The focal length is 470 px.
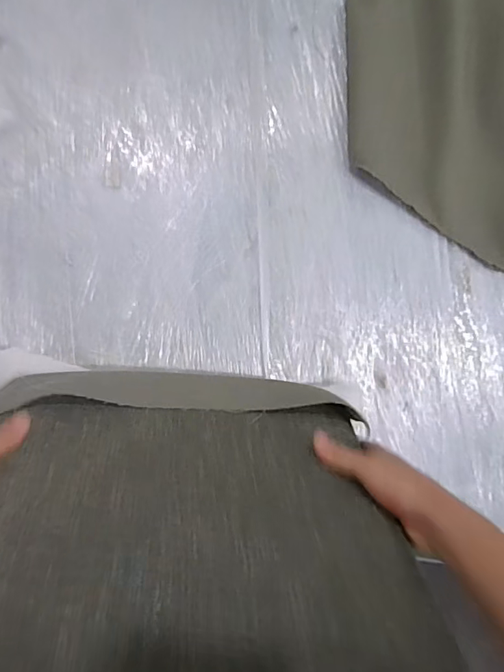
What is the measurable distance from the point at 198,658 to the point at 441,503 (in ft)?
0.787

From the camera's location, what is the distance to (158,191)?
63.6 cm

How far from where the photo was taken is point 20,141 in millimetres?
587

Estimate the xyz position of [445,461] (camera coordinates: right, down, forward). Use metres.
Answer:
(0.273, 0.177, 0.720)

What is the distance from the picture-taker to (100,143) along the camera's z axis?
0.615 meters

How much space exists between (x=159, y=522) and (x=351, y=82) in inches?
25.45

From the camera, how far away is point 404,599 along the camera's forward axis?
0.405 metres

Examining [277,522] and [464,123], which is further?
[464,123]

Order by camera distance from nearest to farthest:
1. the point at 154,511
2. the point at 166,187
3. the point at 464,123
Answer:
1. the point at 154,511
2. the point at 166,187
3. the point at 464,123

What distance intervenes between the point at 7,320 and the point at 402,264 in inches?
21.82

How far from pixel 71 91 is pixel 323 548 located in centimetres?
62.7

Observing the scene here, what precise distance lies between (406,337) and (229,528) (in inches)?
16.18

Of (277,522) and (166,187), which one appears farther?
(166,187)

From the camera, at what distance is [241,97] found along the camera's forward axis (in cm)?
66.5

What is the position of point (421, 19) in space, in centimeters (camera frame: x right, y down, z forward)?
(25.1, -47.3, 71.2)

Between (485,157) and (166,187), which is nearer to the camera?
(166,187)

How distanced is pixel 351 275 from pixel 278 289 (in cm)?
11.0

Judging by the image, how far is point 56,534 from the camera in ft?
1.241

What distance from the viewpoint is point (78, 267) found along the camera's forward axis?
1.998 ft

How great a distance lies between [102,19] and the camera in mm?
623

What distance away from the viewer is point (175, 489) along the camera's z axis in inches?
17.65

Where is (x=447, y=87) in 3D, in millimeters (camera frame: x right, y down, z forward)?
(285, -368, 711)

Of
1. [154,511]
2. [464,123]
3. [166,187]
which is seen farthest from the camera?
[464,123]
